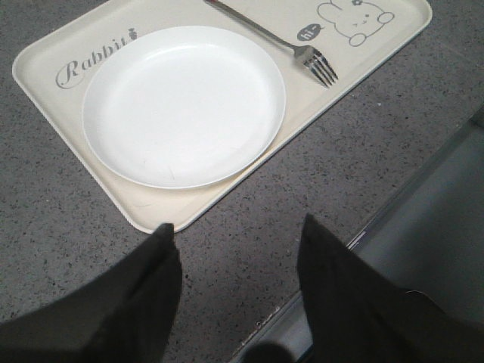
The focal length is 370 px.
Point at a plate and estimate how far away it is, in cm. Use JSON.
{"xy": [184, 106], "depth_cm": 35.3}
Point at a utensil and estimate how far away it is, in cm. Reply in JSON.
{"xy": [308, 56], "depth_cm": 35.7}
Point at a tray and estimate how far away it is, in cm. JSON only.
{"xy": [358, 33], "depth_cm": 39.0}
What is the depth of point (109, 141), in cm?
33.4
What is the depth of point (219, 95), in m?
0.356
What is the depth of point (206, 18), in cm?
41.2
